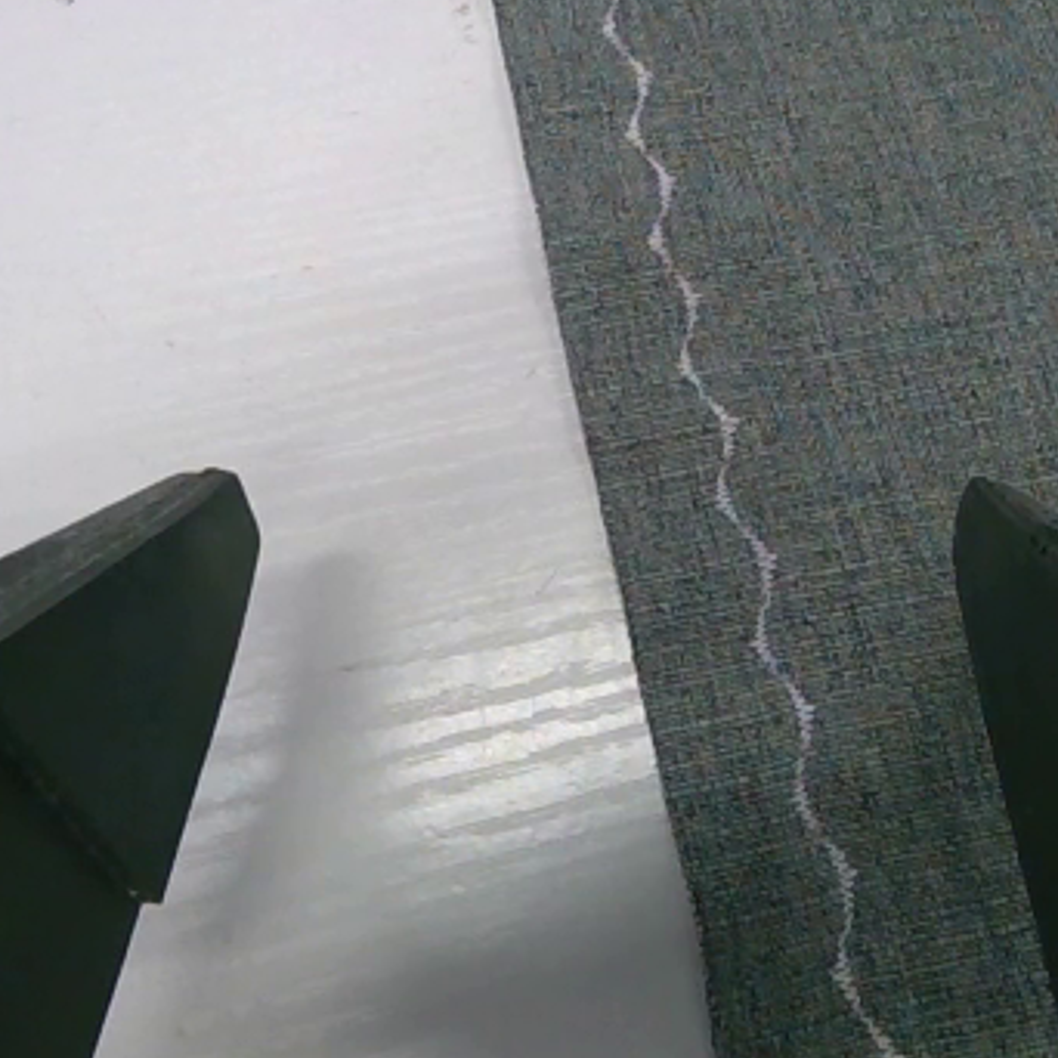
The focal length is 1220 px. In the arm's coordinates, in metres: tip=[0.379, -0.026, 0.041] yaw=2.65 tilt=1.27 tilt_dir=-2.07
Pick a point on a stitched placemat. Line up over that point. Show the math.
Stitched placemat: at (941, 159)
Where the gripper would land: (603, 556)
Gap right in the picture ≈ 0.057 m
Gap up in the picture ≈ 0.068 m
Picture right, in the arm's axes = (cos(yaw), sin(yaw)) = (cos(2.65), sin(2.65)) = (-0.882, 0.472)
Picture up, in the arm's axes = (-sin(yaw), cos(yaw)) = (-0.472, -0.882)
Move = gap right × picture right + gap up × picture up = 0.057 × (-0.882, 0.472) + 0.068 × (-0.472, -0.882) = (-0.082, -0.033) m
New position = tip + move = (0.379, -0.026) + (-0.082, -0.033) = (0.297, -0.059) m
Distance to move = √((-0.082)² + (-0.033)²) = 0.088 m
Lined up before moving (within 0.02 m)? 0.088 ≥ 0.02, so no
